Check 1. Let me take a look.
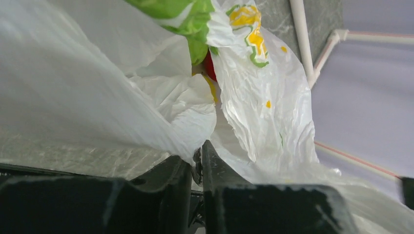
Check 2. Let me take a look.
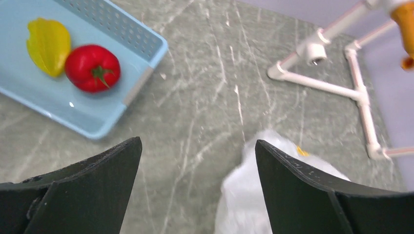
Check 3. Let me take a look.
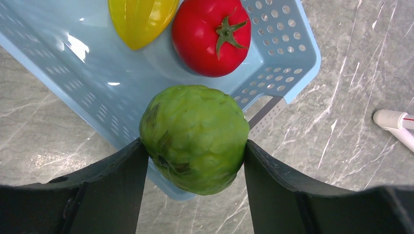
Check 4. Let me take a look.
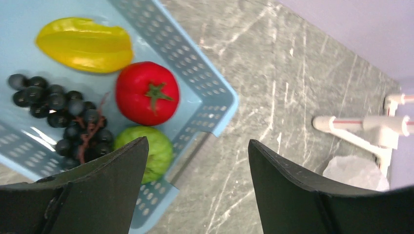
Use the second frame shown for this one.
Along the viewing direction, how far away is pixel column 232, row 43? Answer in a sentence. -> Pixel column 232, row 43 has a depth from the camera of 21.7 in.
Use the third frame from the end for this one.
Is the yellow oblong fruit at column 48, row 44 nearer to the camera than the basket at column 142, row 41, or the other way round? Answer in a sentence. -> Out of the basket at column 142, row 41 and the yellow oblong fruit at column 48, row 44, closest to the camera is the yellow oblong fruit.
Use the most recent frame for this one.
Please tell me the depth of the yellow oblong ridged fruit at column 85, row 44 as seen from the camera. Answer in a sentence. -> From the look of it, the yellow oblong ridged fruit at column 85, row 44 is 8.9 in from the camera.
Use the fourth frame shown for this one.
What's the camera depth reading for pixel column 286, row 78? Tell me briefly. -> The camera depth at pixel column 286, row 78 is 18.0 in.
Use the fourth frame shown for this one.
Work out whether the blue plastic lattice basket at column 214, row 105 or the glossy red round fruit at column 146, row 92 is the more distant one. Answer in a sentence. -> Comparing the glossy red round fruit at column 146, row 92 and the blue plastic lattice basket at column 214, row 105, the more distant object is the blue plastic lattice basket.
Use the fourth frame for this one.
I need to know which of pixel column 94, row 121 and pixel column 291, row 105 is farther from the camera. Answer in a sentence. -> In terms of distance to the camera, between pixel column 94, row 121 and pixel column 291, row 105 the larger belongs to pixel column 291, row 105.
